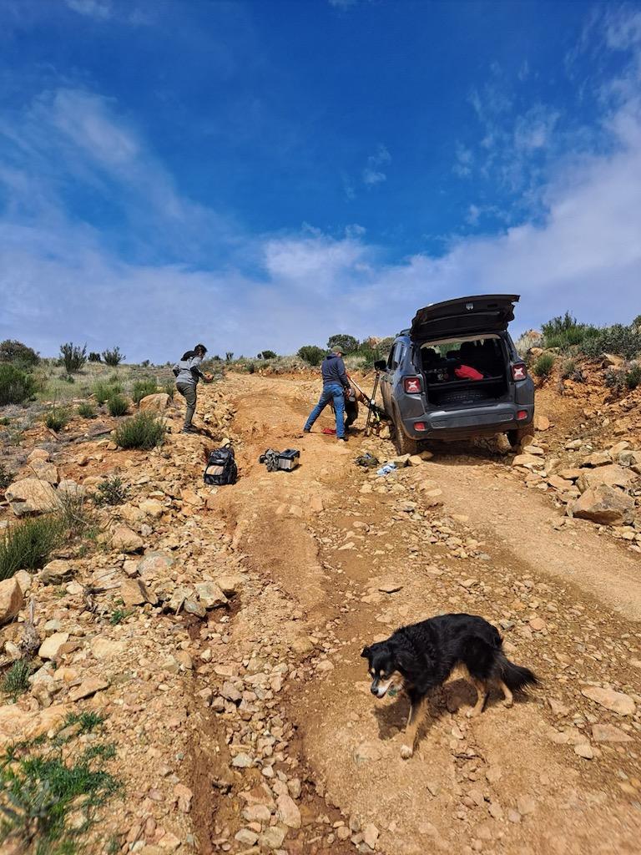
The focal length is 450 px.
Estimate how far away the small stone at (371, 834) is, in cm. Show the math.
Edges: (371, 823), (371, 849)
Actual size ≈ 13.0 cm
Size in pixels = 849 - 823 = 26 px
Depth = focal length * actual size / size in pixels = 450 * 13.0 / 26 = 225.0 cm
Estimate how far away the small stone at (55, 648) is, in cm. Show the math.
Edges: (62, 632), (42, 659)
Actual size ≈ 24.1 cm
Size in pixels = sqrt((62 - 42)^2 + (659 - 632)^2) = 34 px
Depth = focal length * actual size / size in pixels = 450 * 24.1 / 34 = 319.0 cm
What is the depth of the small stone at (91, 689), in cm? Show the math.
Edges: (70, 699), (106, 680)
Actual size ≈ 26.2 cm
Size in pixels = sqrt((106 - 70)^2 + (699 - 680)^2) = 41 px
Depth = focal length * actual size / size in pixels = 450 * 26.2 / 41 = 287.6 cm
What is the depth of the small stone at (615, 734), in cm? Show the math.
Edges: (592, 738), (632, 738)
Actual size ≈ 22.6 cm
Size in pixels = 632 - 592 = 40 px
Depth = focal length * actual size / size in pixels = 450 * 22.6 / 40 = 254.2 cm
